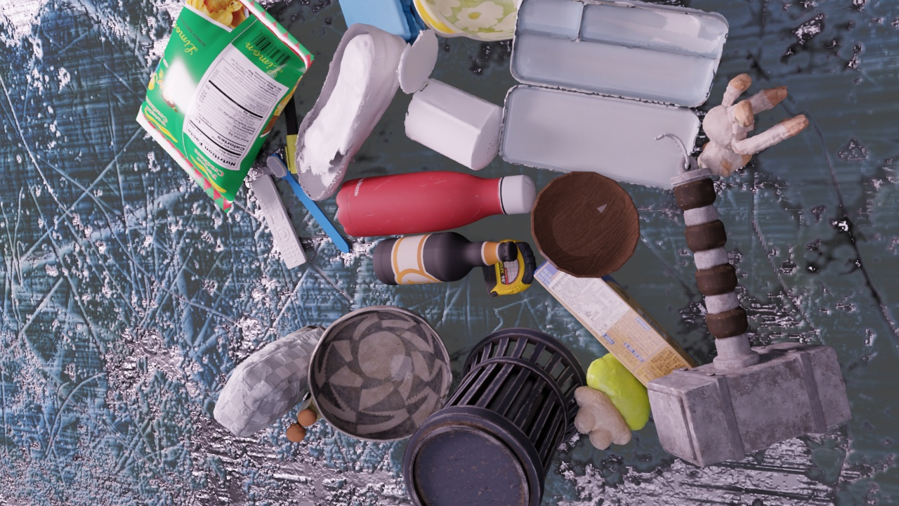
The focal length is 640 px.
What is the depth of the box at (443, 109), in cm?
70.2
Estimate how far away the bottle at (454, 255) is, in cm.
76.5
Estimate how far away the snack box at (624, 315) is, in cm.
72.8
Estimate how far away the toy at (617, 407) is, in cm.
72.6
